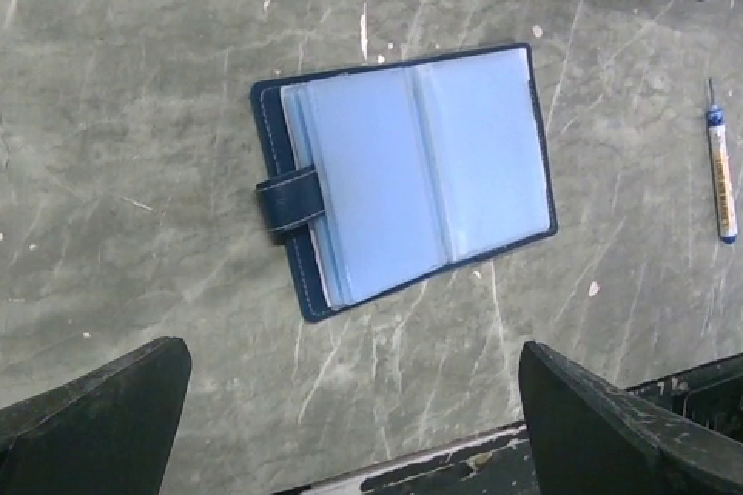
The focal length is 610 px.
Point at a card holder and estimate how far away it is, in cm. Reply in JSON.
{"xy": [420, 162], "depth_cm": 28.0}
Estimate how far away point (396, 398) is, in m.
0.301
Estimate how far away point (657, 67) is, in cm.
40.5
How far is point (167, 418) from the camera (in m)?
0.135
